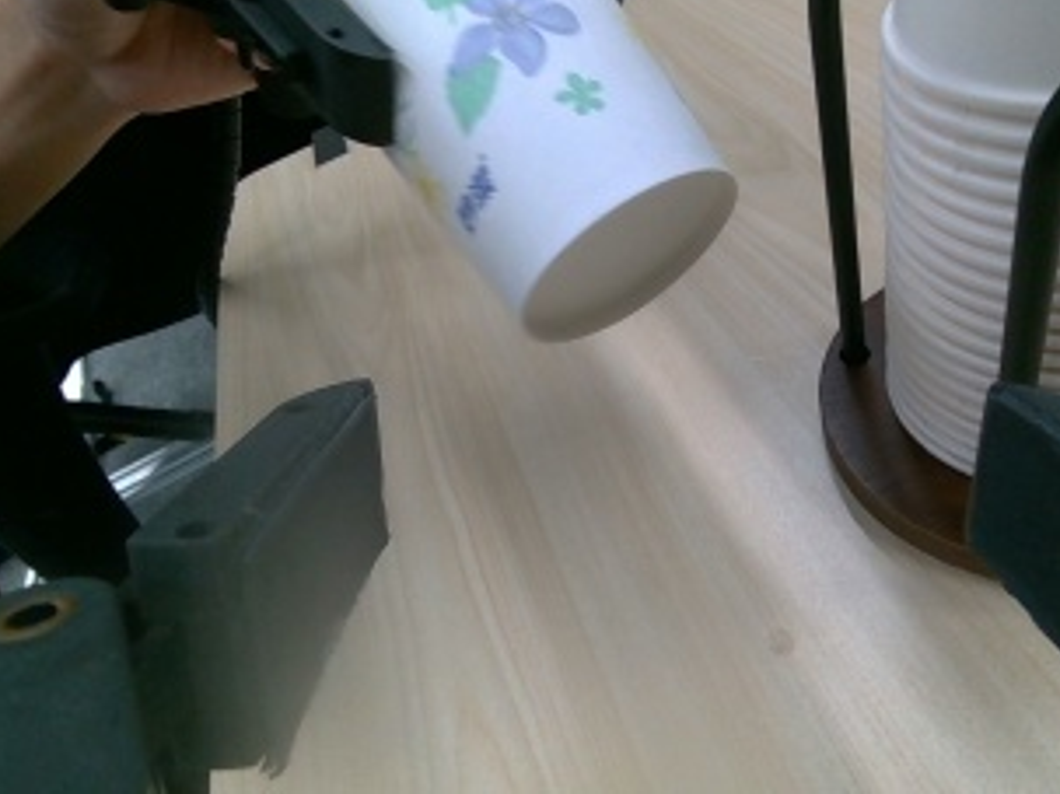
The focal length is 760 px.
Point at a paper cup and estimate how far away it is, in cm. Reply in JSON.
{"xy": [554, 155], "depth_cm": 13.7}
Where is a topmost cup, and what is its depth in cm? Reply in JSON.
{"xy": [1002, 15], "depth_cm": 11.2}
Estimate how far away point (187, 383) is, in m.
1.459
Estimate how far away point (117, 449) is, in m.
1.397
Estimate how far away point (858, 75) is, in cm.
34.1
